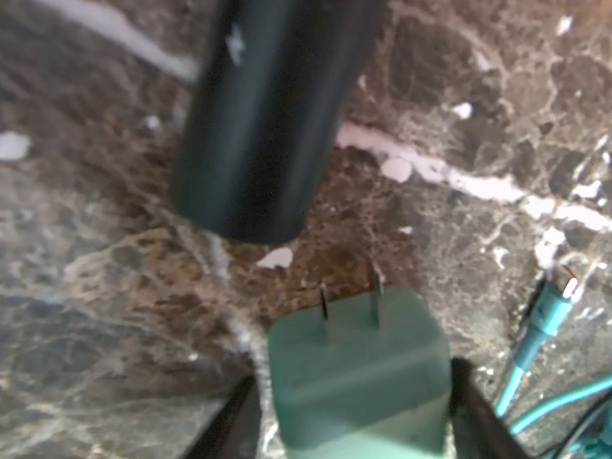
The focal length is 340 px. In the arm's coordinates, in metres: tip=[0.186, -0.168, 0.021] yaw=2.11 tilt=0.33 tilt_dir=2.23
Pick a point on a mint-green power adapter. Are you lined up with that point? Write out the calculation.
Mint-green power adapter: pixel (383, 453)
Spot straight below the gripper: (353, 393)
Gap right in the image ≈ 0.001 m
Gap up in the image ≈ 0.002 m
Image right, in the arm's axes = (cos(yaw), sin(yaw)) = (cos(2.11), sin(2.11)) = (-0.513, 0.858)
Image up, in the arm's axes = (-sin(yaw), cos(yaw)) = (-0.858, -0.513)
Move = gap right × image right + gap up × image up = 0.001 × (-0.513, 0.858) + 0.002 × (-0.858, -0.513) = (-0.002, 0.000) m
Target = tip + move = (0.186, -0.168) + (-0.002, 0.000) = (0.184, -0.168) m
Distance to move = √((-0.002)² + 0.000²) = 0.002 m
Lined up (within 0.02 m)? 0.002 < 0.02, so yes
